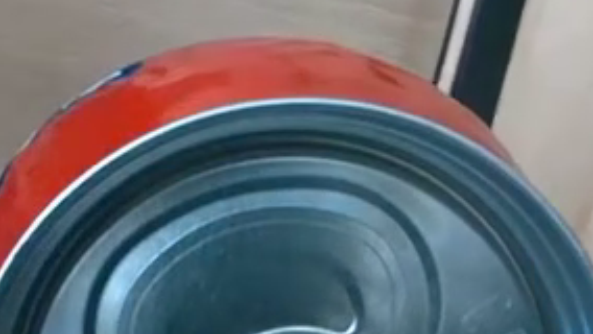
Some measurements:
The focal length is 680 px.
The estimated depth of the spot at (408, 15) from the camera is 7.5 in.
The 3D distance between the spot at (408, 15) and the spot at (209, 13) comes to 2.1 in.
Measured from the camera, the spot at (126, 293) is 2.6 in away.
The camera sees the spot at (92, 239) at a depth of 2.5 in.
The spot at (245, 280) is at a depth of 2.7 in.
